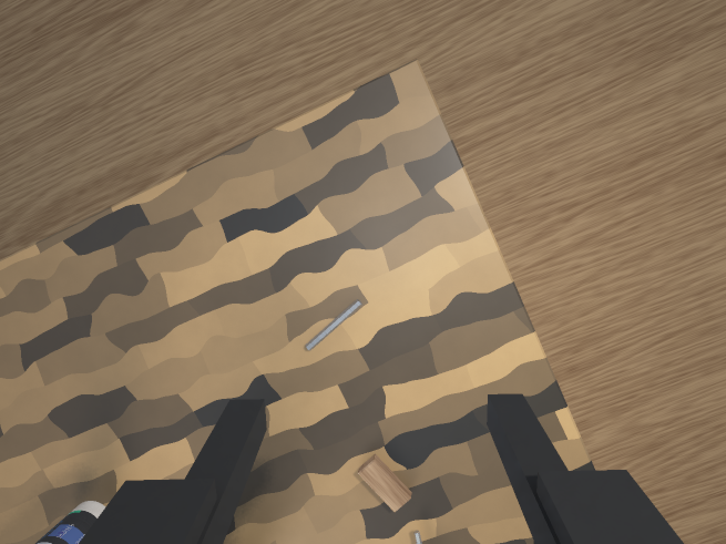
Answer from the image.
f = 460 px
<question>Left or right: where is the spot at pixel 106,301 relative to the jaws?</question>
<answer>Left</answer>
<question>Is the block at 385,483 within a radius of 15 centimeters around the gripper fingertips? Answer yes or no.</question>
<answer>No</answer>
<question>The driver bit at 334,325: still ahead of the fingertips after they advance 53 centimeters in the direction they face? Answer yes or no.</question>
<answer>No</answer>
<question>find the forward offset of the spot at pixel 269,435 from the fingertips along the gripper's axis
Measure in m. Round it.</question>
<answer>About 0.25 meters</answer>
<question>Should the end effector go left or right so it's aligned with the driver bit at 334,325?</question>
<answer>Left</answer>
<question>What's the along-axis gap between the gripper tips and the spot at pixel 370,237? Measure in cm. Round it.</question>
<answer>About 27 centimeters</answer>
